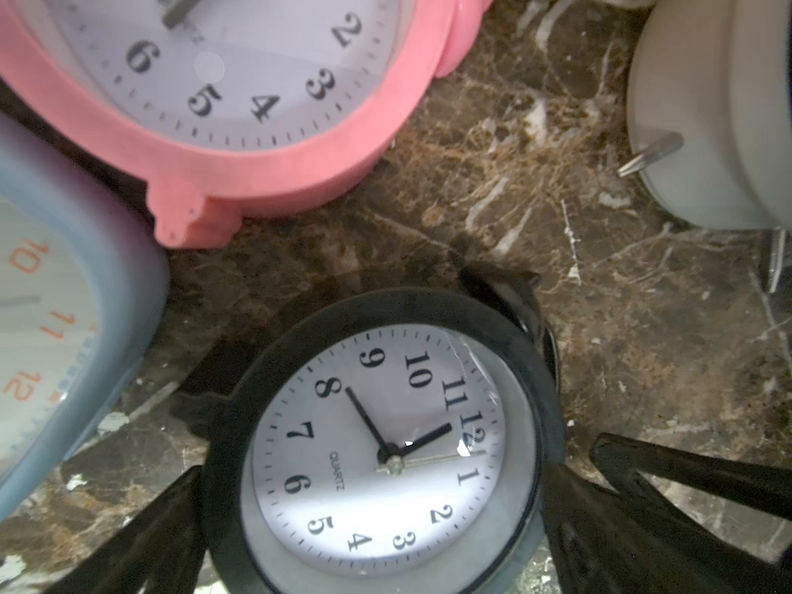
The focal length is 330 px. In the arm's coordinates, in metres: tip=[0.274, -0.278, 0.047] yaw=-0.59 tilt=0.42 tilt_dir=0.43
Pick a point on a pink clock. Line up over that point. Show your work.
Pink clock: at (249, 104)
Going straight down, the gripper lands at: (374, 477)
Offset right in the picture ≈ -0.030 m
Offset up in the picture ≈ 0.097 m
Picture right, in the arm's axes = (cos(yaw), sin(yaw)) = (cos(-0.59), sin(-0.59)) = (0.831, -0.556)
Picture up, in the arm's axes = (-sin(yaw), cos(yaw)) = (0.556, 0.831)
Move = offset right × picture right + offset up × picture up = -0.030 × (0.831, -0.556) + 0.097 × (0.556, 0.831) = (0.029, 0.097) m
Target = tip + move = (0.274, -0.278) + (0.029, 0.097) = (0.303, -0.181) m
Length of the move = √(0.029² + 0.097²) = 0.101 m
Already lined up (within 0.02 m)? 0.101 ≥ 0.02, so no
